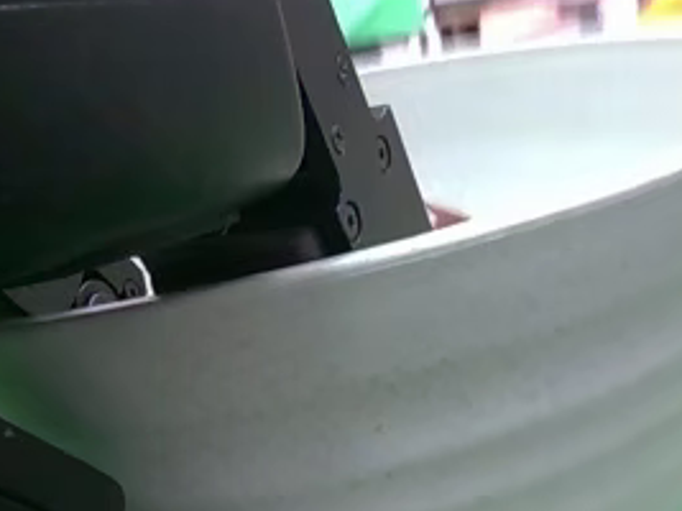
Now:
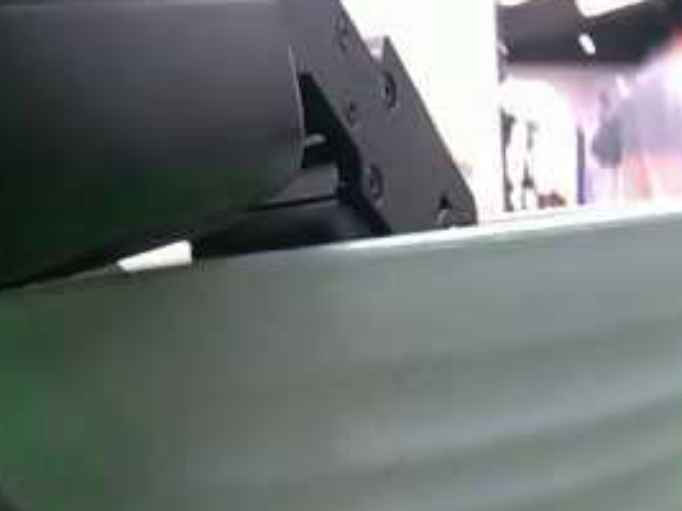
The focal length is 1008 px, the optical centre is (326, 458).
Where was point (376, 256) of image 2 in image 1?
moved
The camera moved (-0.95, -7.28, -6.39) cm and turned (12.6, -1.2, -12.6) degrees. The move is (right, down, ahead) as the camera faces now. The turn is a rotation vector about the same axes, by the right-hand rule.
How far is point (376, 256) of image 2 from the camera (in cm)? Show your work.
Same point in image 1: it moved, so can't triangulate
Depth by eye: about 8.8 cm
